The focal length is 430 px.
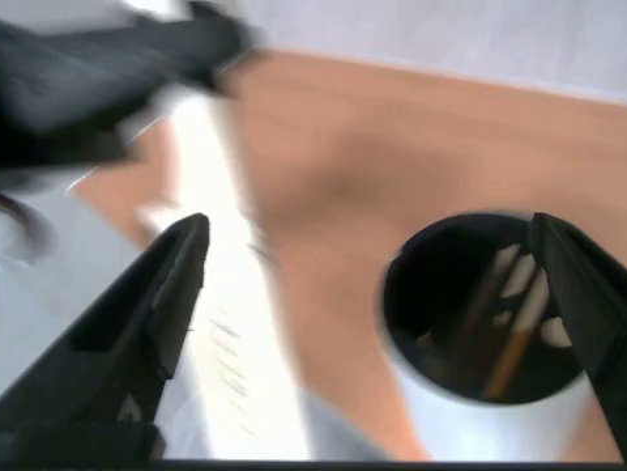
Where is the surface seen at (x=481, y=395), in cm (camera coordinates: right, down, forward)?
(9.7, 9.3, 24.0)

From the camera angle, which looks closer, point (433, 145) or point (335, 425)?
point (335, 425)

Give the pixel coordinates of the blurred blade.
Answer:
(231, 366)

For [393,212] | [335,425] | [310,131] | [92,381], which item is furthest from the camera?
[310,131]

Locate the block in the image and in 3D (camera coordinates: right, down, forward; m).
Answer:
(515,351), at (0.121, 0.070, 0.248)

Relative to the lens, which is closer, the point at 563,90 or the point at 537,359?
the point at 537,359

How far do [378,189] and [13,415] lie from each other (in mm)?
615

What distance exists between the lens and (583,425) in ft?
1.184

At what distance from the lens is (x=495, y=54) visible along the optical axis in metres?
0.689

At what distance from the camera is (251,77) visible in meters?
1.088

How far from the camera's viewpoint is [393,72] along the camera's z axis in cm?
86.8

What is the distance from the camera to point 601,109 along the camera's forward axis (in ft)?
1.974

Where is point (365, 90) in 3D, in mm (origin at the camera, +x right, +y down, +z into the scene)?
(105, -294, 861)

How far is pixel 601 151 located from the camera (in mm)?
552

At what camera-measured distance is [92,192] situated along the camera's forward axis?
3.270 feet

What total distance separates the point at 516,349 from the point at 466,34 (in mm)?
622

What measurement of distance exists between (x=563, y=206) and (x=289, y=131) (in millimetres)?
530

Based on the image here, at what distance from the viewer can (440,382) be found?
0.254 metres

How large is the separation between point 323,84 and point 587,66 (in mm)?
517
